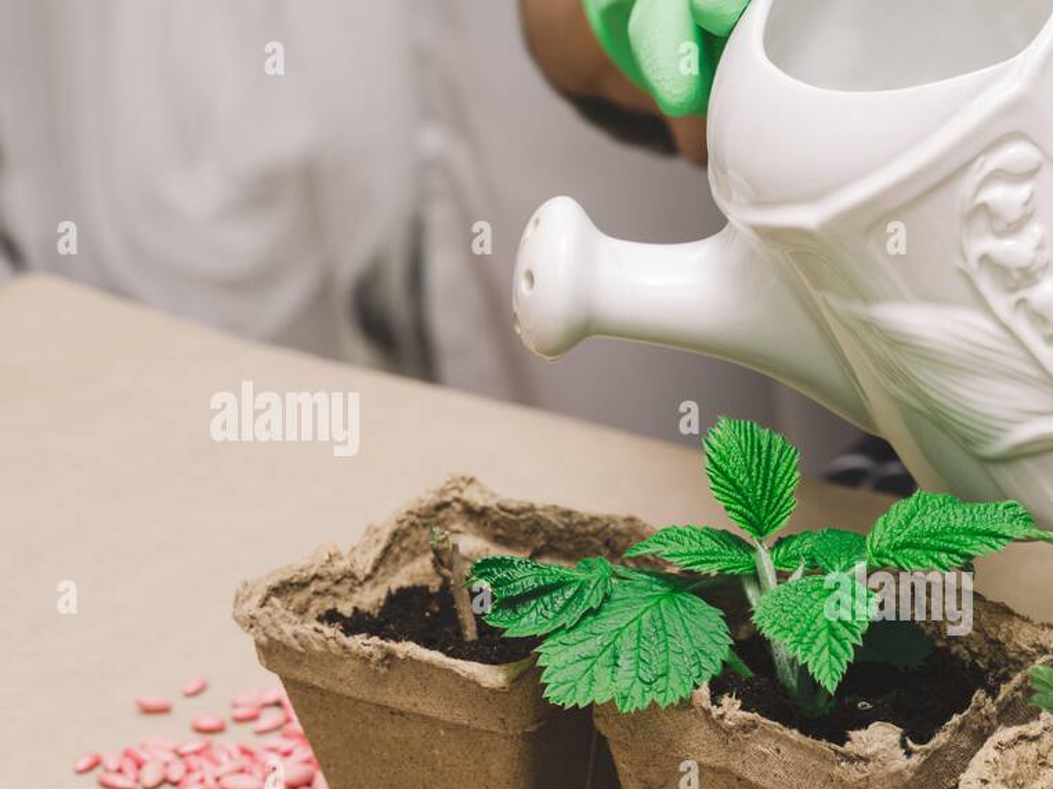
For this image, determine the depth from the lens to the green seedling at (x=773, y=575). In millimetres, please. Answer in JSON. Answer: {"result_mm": 578}
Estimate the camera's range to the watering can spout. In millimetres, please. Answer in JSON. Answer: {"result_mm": 593}
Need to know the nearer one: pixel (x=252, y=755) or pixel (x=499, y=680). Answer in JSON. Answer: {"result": "pixel (x=499, y=680)"}
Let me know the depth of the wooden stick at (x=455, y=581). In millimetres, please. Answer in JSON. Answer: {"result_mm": 624}
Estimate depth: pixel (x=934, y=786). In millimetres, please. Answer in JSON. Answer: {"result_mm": 568}
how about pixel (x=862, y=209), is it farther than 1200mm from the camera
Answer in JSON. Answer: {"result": false}
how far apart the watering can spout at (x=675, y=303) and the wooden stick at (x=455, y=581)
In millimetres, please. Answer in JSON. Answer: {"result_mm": 76}
